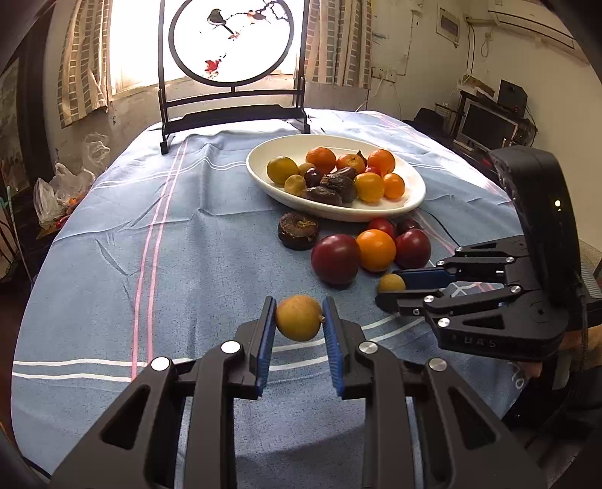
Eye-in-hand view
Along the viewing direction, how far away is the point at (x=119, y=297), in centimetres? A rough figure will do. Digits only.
16
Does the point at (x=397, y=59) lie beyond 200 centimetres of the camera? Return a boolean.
False
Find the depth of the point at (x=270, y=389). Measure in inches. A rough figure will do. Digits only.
5
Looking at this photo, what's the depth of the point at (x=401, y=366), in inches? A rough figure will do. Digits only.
3
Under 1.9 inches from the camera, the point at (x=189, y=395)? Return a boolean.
False
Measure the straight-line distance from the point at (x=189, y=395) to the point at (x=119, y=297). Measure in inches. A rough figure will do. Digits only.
6
